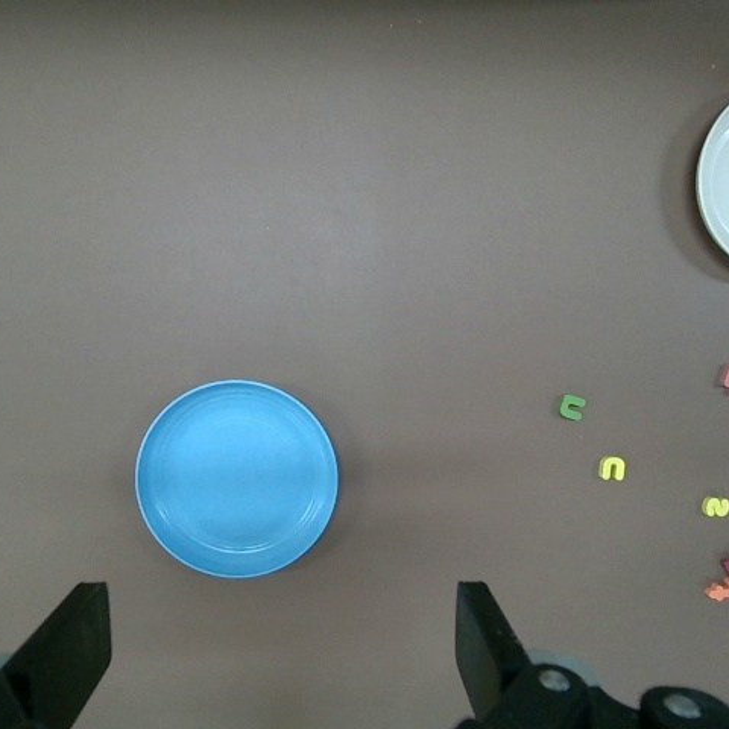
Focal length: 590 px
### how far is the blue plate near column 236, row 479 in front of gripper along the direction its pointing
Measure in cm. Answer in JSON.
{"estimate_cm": 42.4}

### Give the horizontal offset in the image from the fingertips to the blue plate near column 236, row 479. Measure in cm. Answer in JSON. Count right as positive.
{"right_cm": -7.7}

